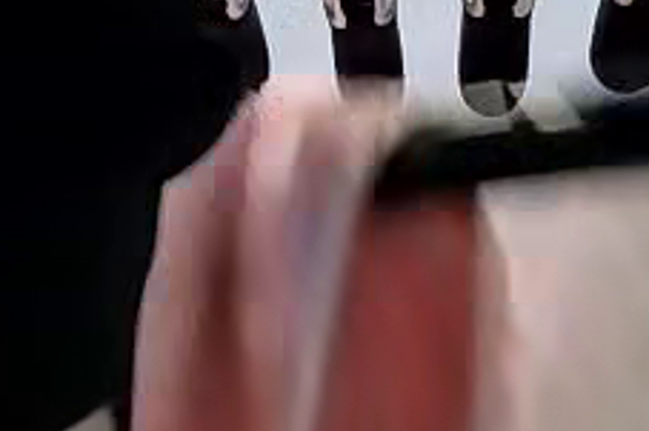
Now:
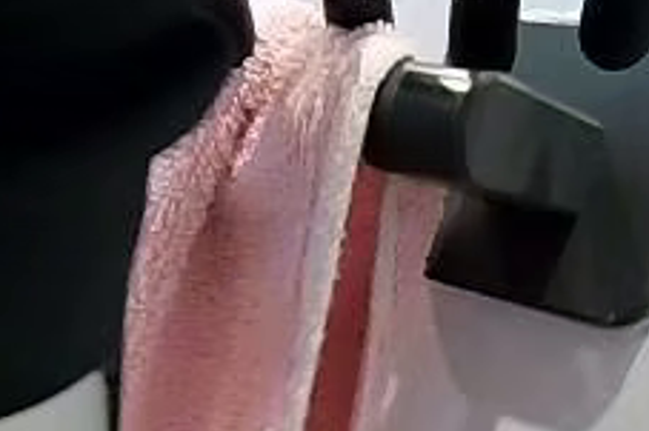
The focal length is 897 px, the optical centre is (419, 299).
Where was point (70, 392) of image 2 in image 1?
on the gripper
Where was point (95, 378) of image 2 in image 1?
on the gripper
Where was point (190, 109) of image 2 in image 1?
on the gripper
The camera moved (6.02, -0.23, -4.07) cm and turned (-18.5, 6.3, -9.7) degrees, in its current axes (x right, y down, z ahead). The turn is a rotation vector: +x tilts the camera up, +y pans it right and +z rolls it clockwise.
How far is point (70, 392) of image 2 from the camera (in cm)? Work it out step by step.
In image 1: it moves with the camera, so can't triangulate
Depth by eye ≈ 6.6 cm
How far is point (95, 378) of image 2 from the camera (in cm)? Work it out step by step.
In image 1: it moves with the camera, so can't triangulate
Depth by eye ≈ 6.9 cm
